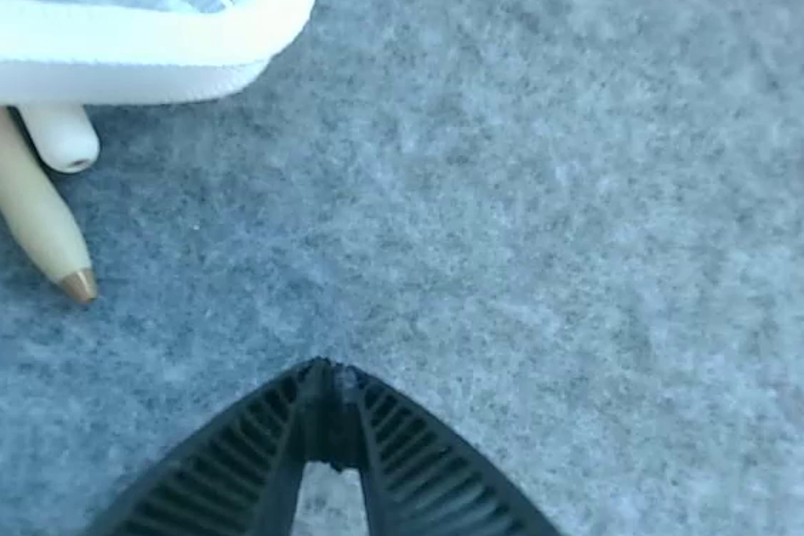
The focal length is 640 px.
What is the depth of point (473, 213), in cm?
14.2
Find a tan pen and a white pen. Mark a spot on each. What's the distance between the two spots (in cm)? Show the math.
Tan pen: pixel (24, 203), depth ≈ 12.4 cm
White pen: pixel (57, 137), depth ≈ 12.5 cm
Gap across the image ≈ 1.4 cm
Depth gap = 12.5 - 12.4 = 0.1 cm
Straight-line distance = √(gap across the image² + depth gap²) = √(1.4² + 0.1²) = 1.4 cm
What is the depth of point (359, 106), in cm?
14.1
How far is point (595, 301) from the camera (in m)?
0.143
